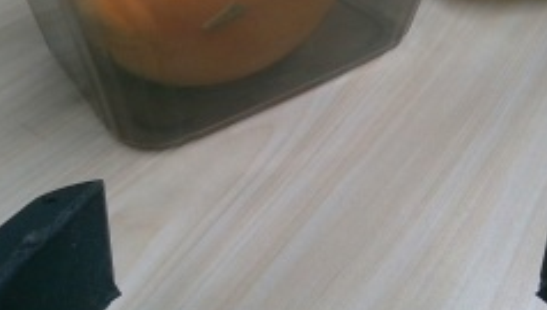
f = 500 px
From where the picture was taken, pixel (235, 217) is about 0.221 m away.
The distance between the lens and pixel (449, 239) is 0.217 m.
Pixel (42, 70) appears at a camera distance of 0.283 m.
Pixel (467, 191) is at a depth of 0.236 m.
From the look of it, pixel (274, 239) is 0.213 m from the camera.
Pixel (219, 180) is at a depth of 0.235 m.
From the viewpoint of this photo, pixel (99, 253) is 0.093 m away.
The segment joining pixel (449, 239) and pixel (274, 239) has a length of 0.077 m.
